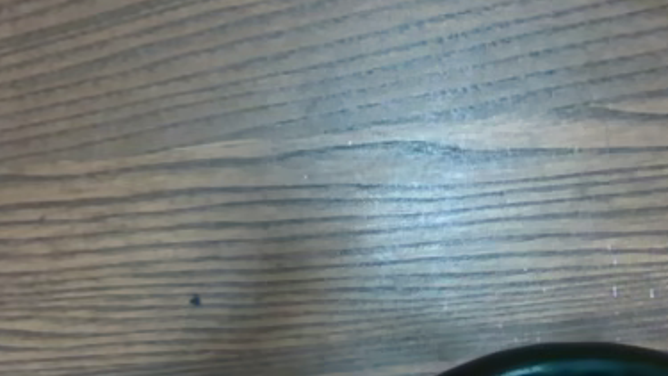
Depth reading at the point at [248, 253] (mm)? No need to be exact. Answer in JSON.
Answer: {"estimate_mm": 198}
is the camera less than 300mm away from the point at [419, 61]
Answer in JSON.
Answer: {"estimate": true}
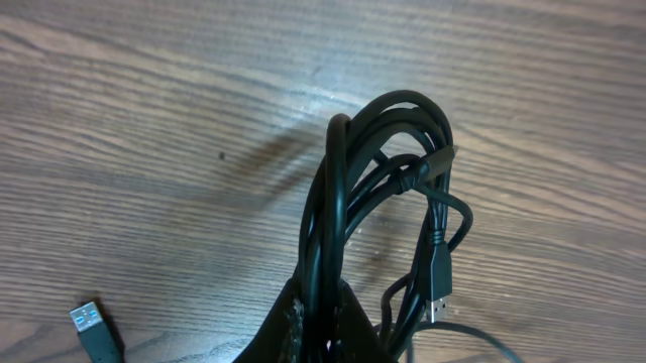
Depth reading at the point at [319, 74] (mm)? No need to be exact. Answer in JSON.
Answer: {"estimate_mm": 202}
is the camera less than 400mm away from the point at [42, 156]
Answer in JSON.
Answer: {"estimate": true}
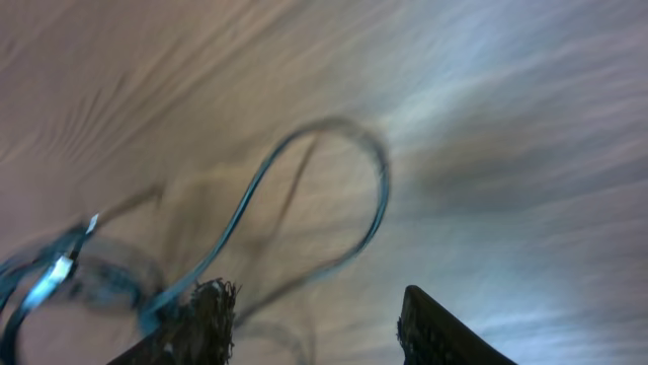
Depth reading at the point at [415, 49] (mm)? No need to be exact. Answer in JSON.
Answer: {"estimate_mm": 217}
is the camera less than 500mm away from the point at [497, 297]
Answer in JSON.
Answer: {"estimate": true}
